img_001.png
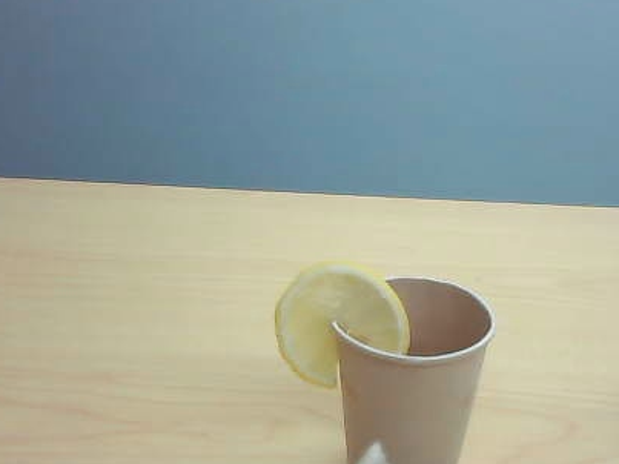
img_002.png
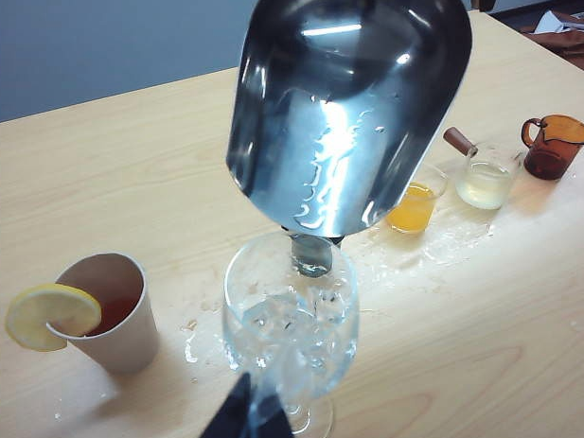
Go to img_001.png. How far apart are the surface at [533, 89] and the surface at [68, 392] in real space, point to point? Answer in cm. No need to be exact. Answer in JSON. {"result_cm": 51}
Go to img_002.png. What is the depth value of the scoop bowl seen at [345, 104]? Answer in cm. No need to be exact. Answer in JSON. {"result_cm": 22}
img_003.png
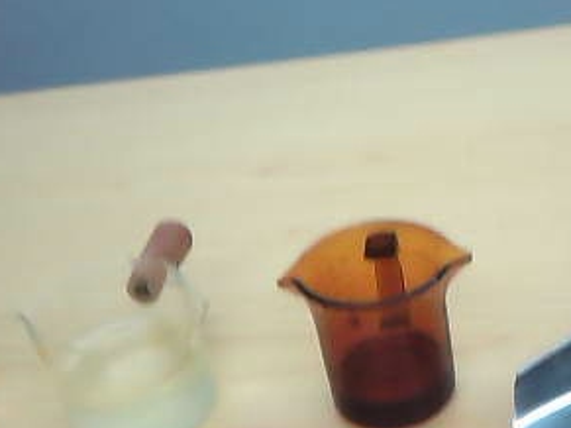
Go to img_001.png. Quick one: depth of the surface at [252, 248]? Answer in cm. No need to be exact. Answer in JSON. {"result_cm": 61}
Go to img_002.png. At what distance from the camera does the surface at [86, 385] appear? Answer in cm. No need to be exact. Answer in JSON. {"result_cm": 38}
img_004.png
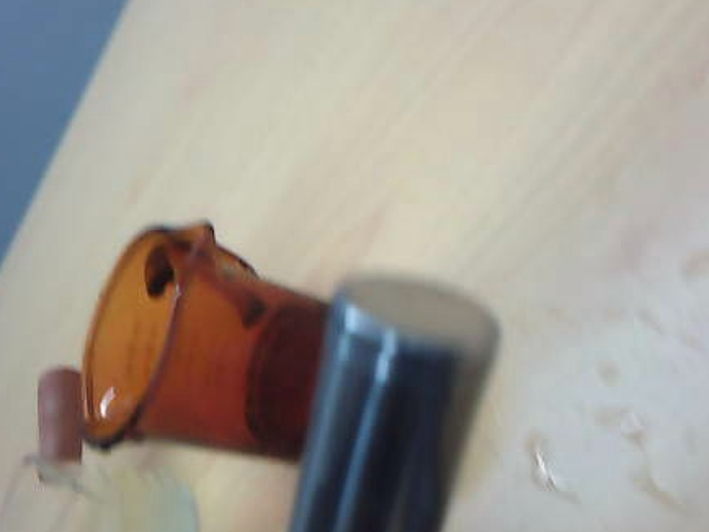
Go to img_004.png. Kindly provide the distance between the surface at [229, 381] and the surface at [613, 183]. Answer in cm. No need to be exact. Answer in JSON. {"result_cm": 10}
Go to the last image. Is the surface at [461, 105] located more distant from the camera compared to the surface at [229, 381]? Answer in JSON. {"result": true}
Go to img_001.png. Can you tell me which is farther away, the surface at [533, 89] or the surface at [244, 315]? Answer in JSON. {"result": "surface at [533, 89]"}
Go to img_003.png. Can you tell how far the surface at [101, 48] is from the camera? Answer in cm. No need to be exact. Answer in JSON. {"result_cm": 179}
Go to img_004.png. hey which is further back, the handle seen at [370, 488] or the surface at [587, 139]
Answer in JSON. {"result": "surface at [587, 139]"}
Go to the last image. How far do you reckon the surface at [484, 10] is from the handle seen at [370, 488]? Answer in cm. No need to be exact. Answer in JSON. {"result_cm": 17}
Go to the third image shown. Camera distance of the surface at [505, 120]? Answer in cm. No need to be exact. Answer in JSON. {"result_cm": 55}
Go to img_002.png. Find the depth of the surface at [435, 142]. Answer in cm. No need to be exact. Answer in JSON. {"result_cm": 59}
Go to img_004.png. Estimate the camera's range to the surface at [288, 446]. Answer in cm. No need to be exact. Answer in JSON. {"result_cm": 20}
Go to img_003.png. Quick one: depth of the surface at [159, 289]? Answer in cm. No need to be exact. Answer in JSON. {"result_cm": 38}
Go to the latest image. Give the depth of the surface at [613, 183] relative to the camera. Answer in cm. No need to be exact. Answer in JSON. {"result_cm": 17}
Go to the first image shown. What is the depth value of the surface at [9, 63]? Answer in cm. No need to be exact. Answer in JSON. {"result_cm": 73}
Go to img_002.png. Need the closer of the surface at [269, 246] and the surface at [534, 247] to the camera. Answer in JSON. {"result": "surface at [269, 246]"}
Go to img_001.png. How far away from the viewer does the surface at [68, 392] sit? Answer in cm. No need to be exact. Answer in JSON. {"result_cm": 42}
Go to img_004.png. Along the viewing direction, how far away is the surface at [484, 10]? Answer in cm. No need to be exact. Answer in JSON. {"result_cm": 22}
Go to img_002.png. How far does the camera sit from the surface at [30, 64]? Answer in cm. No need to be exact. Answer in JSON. {"result_cm": 145}
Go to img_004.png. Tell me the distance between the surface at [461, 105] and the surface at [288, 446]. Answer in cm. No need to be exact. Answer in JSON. {"result_cm": 11}
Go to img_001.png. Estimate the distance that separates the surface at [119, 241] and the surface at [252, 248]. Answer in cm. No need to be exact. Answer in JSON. {"result_cm": 11}
